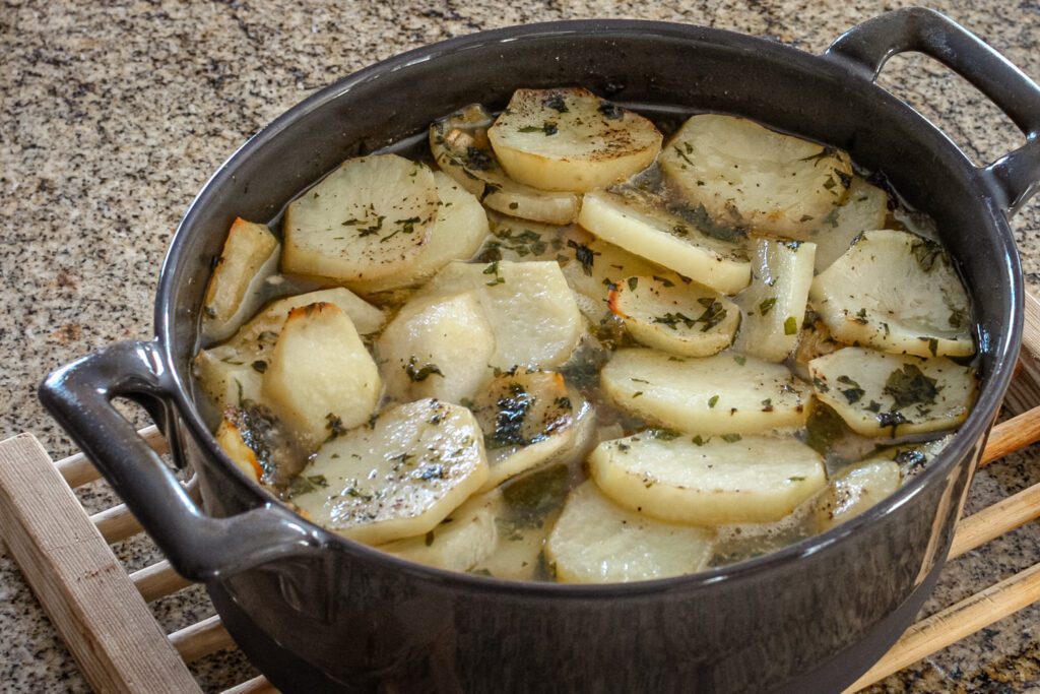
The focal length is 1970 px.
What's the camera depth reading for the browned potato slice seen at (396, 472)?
Around 537 mm.

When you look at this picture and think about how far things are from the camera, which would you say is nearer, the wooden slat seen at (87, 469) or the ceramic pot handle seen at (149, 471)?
The ceramic pot handle.

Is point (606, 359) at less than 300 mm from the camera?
No.

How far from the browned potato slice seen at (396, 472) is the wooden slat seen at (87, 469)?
Around 160 mm.

